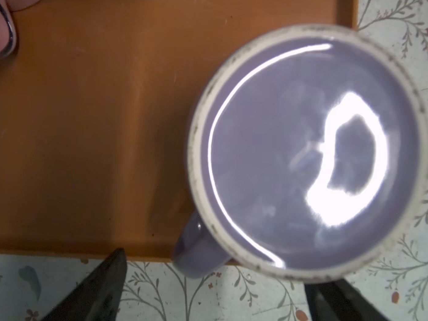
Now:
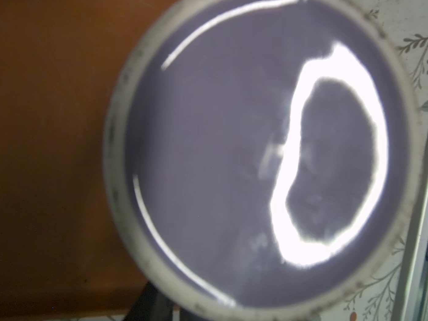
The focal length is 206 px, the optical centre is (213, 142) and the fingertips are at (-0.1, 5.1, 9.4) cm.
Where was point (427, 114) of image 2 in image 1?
out of view
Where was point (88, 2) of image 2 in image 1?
[161, 4]
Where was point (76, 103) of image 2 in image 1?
[149, 88]
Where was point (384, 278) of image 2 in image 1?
out of view
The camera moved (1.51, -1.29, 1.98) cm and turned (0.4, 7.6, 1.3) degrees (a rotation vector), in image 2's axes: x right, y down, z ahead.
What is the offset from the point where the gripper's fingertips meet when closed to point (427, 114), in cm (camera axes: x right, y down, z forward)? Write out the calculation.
In image 1: out of view, so can't triangulate
Depth ≈ 15.0 cm
Right of the camera = (x - centre x) * depth / focal length = (427 - 213) * 15.0 / 206 = 15.6 cm
Down from the camera = (y - centre y) * depth / focal length = (114 - 142) * 15.0 / 206 = -2.0 cm
Offset = (right, down, depth) - fingertips = (15.6, -2.0, 15.0) - (-0.1, 5.1, 9.4) = (15.7, -7.1, 5.6) cm
Would closing now pinch that exact spot? no
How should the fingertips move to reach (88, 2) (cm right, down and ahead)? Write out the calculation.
In image 1: (161, 4)
Lens distortion: small
With the camera's turn undone = (161, 4) rotated by (-0.4, -7.6, -1.3) degrees = (128, 2)
Parallax in x = 128 - 88 = 40 px
Pixels from centre = 128 - 213 = -85 px
Depth = (focal length * move right - pixels from centre * move ahead) / parallax = (206 * 1.51 - (-85) * 1.98) / 40 = (311.06 - (-168.3)) / 40 = 479.36 / 40 = 12.0 cm
Right of the camera ≈ -7.3 cm
Down from the camera ≈ -7.6 cm
Offset = (right, down, depth) - fingertips = (-7.3, -7.6, 12.0) - (-0.1, 5.1, 9.4) = (-7.2, -12.7, 2.6) cm
Would closing now pinch that exact spot? no
